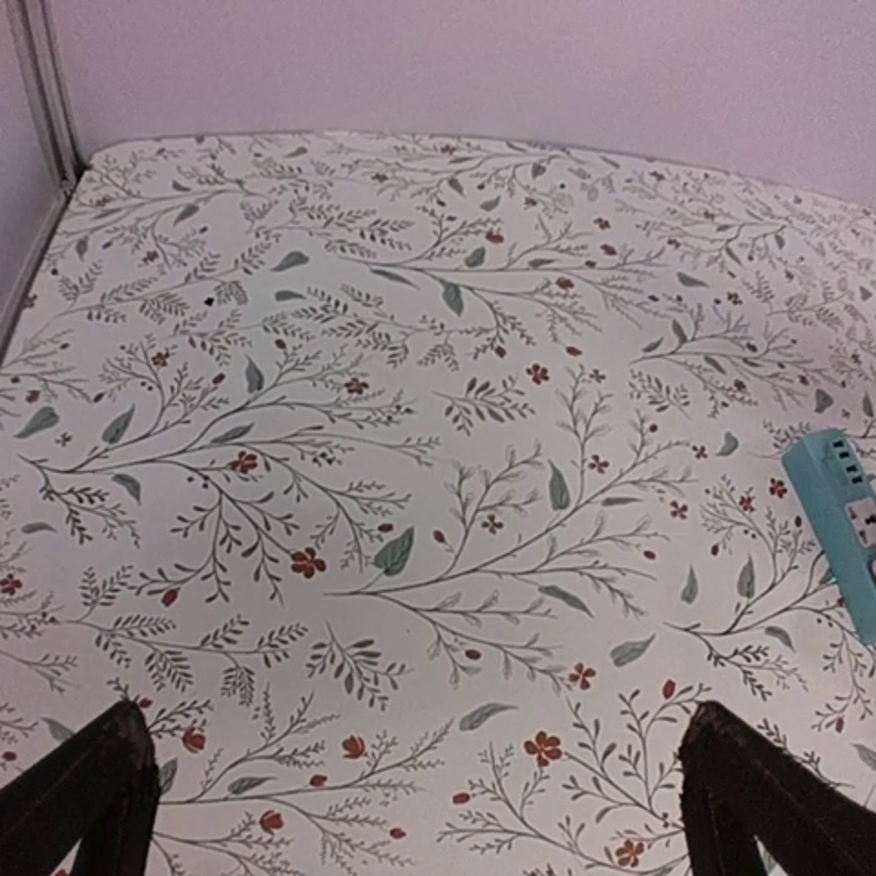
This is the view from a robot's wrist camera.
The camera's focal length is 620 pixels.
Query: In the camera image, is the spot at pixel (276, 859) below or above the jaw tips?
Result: below
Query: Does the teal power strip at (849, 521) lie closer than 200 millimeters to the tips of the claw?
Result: no
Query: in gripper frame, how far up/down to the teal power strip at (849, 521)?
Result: down 119 millimeters
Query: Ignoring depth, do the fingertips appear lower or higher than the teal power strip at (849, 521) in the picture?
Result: lower
